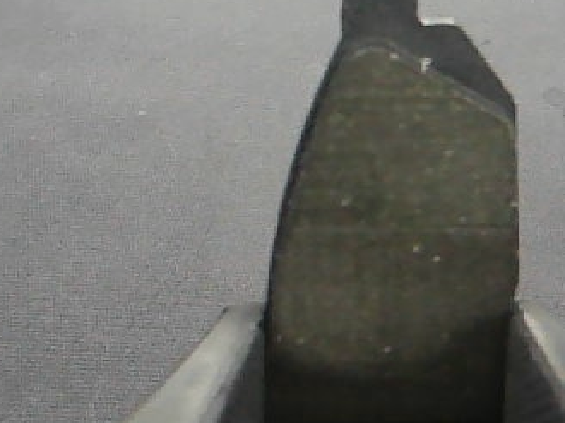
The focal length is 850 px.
Depth estimate for point x=118, y=252, please.
1) 66.5 centimetres 2) 45.1 centimetres
Answer: 2
Depth estimate for point x=398, y=69, please.
1) 17.1 centimetres 2) 11.5 centimetres
Answer: 2
So how far away from us is point x=363, y=297 in this picture?
1) 39.8 centimetres 2) 12.1 centimetres 3) 72.1 centimetres 4) 21.9 centimetres
Answer: 2
What is the distance between the camera and point x=45, y=33?
1) 39.0 centimetres 2) 61.6 centimetres
Answer: 2
is point x=348, y=112 more distant from the lens than point x=57, y=144
1) No 2) Yes
Answer: 1
Distance of point x=367, y=113 from camera < 9 centimetres?
1) Yes 2) No
Answer: 2
How far from point x=367, y=113 is point x=118, y=252?
1) 3.8 centimetres 2) 16.6 centimetres 3) 7.9 centimetres 4) 34.9 centimetres
Answer: 4
